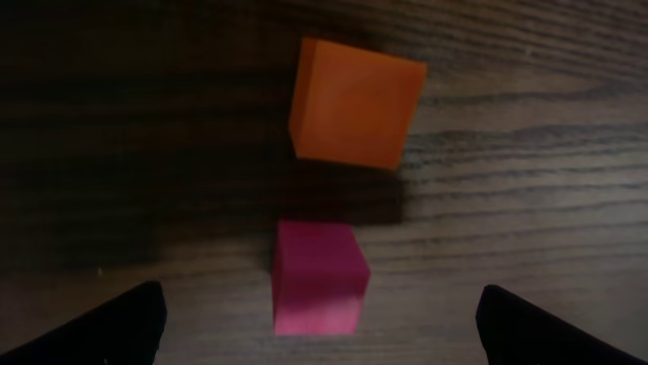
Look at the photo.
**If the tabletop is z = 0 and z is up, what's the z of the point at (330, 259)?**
The point at (330, 259) is 0.021 m above the tabletop.

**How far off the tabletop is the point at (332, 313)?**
The point at (332, 313) is 0.026 m above the tabletop.

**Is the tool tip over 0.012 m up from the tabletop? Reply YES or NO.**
YES

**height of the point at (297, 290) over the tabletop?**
The point at (297, 290) is 0.026 m above the tabletop.

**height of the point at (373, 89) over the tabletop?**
Measured up from the tabletop, the point at (373, 89) is at 0.027 m.

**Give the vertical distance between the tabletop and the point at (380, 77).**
Measured up from the tabletop, the point at (380, 77) is at 0.027 m.

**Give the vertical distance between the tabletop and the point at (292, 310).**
The point at (292, 310) is 0.026 m above the tabletop.

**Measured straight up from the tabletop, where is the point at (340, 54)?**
Relative to the tabletop, the height of the point at (340, 54) is 0.027 m.

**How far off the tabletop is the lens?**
The camera is 0.097 m above the tabletop.

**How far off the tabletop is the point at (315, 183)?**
The point at (315, 183) is 0.000 m above the tabletop.

